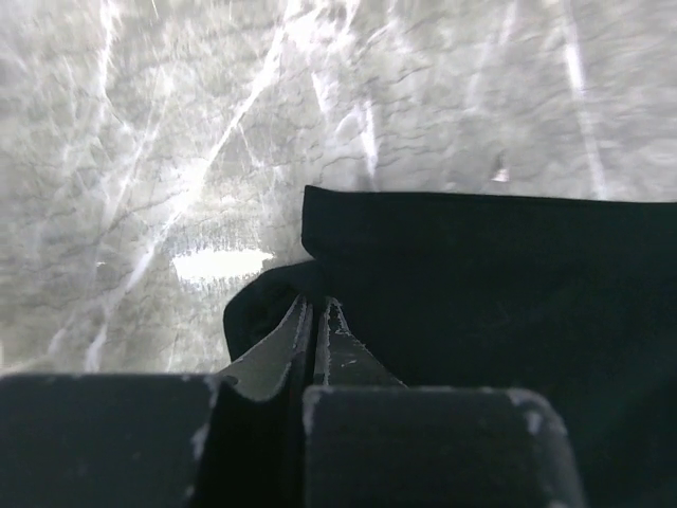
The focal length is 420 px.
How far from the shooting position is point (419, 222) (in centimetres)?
18.0

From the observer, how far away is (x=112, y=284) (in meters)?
0.17

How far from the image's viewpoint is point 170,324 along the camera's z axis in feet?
0.56

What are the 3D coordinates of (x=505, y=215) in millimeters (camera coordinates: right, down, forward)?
(75, -18, 185)

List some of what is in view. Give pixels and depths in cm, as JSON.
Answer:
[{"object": "t-shirt", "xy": [497, 285], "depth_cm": 18.5}]

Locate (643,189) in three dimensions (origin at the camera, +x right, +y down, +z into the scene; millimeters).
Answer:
(143, -31, 191)

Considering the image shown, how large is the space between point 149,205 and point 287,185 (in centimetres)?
5.7

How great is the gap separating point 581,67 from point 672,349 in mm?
137

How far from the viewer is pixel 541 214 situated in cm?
18.6

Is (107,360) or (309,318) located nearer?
(309,318)

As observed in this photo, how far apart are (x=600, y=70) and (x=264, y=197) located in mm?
163

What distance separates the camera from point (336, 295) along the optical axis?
0.584 feet

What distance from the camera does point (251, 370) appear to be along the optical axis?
0.08m

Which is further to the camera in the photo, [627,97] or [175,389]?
[627,97]

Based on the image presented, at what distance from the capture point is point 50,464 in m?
0.03

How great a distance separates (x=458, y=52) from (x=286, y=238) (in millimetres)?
111

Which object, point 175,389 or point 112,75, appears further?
point 112,75

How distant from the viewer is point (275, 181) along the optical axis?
17.4 cm
